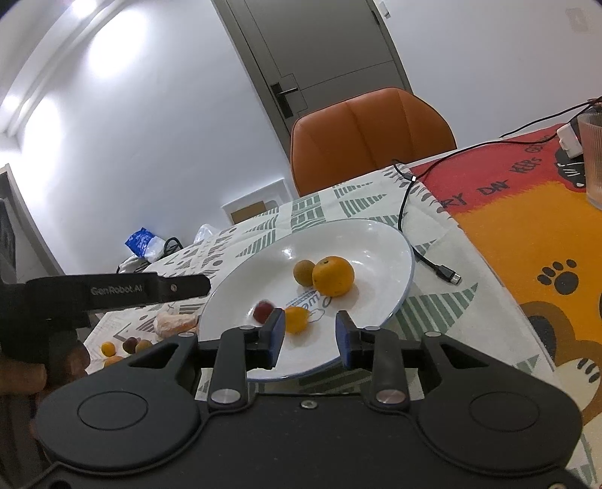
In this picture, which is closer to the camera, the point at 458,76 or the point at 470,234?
the point at 470,234

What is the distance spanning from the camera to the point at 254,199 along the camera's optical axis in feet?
5.873

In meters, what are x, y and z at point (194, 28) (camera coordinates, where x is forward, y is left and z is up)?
(1.265, 0.729, 1.399)

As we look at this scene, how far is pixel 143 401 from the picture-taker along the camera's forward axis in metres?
0.048

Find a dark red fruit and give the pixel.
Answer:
(262, 310)

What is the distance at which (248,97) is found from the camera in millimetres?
1510

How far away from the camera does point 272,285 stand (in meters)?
0.312

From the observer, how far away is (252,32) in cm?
130.4

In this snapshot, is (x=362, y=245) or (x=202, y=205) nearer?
(x=362, y=245)

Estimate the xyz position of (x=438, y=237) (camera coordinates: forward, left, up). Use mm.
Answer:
(264, -132, 11)

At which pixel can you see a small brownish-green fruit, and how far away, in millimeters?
(304, 272), 285 millimeters

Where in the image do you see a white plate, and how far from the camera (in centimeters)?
(380, 240), 26.1 centimeters

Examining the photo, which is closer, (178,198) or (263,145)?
(263,145)

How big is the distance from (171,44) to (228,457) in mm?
2061

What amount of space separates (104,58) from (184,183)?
1.259 m

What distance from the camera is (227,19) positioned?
49.27 inches

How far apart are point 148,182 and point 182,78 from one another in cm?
78.0

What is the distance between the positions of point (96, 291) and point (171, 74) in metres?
1.901

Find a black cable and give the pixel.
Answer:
[446, 272]

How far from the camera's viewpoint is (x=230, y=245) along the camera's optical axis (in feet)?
1.639

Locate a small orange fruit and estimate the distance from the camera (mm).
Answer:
(297, 320), 230 mm

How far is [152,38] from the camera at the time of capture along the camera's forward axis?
1.265 m
